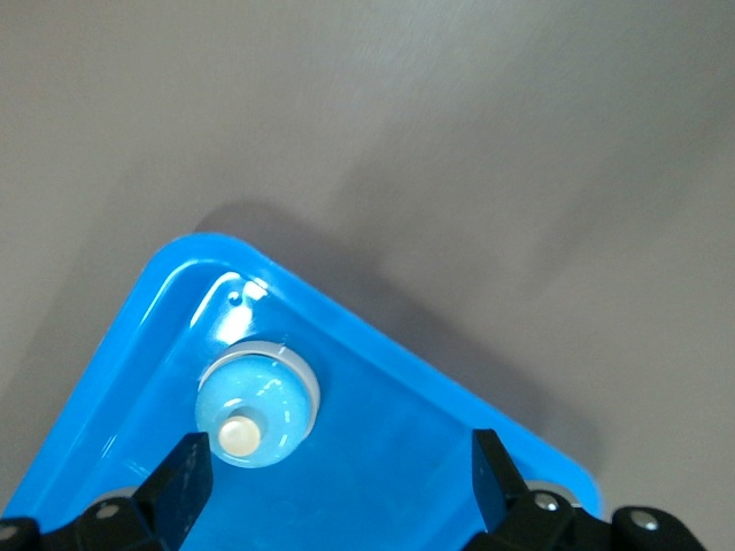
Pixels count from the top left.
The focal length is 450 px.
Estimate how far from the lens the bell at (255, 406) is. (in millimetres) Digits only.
211
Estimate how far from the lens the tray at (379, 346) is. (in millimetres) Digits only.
206
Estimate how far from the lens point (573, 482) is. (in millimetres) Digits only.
221
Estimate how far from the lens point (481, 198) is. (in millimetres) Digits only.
221
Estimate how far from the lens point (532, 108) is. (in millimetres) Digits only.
210
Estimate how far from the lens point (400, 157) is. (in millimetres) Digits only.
218
